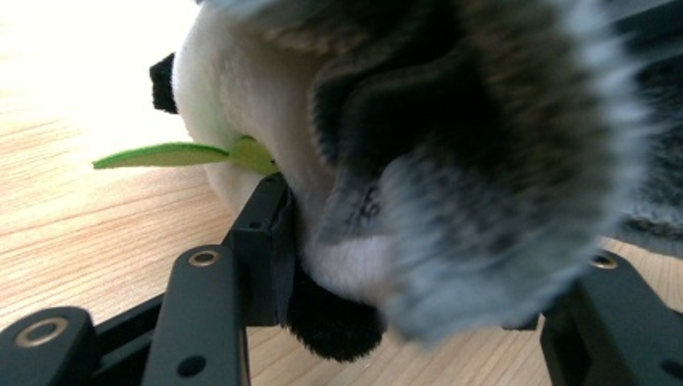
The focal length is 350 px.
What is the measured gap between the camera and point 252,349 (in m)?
0.135

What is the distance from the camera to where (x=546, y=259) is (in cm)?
6.6

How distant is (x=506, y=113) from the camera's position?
6.5cm

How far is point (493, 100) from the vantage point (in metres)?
0.065

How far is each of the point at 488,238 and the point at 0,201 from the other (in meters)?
0.186

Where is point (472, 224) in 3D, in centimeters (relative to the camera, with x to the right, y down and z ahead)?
(2.7, 0.7, 7.3)

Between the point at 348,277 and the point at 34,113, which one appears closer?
the point at 348,277

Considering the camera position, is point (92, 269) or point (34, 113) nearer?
point (92, 269)

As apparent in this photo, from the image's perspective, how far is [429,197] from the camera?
0.257 feet

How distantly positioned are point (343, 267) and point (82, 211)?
0.410 ft

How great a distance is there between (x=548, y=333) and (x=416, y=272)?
2.9 centimetres

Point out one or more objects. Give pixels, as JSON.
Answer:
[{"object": "plush panda", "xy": [242, 89]}]

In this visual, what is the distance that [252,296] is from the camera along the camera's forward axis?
7.9cm

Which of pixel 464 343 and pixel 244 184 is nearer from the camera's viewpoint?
pixel 244 184

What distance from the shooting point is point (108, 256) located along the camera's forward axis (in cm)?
14.2

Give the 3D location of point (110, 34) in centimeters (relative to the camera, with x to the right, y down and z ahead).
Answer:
(-15.0, -10.3, 22.5)

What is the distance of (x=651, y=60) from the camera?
60mm
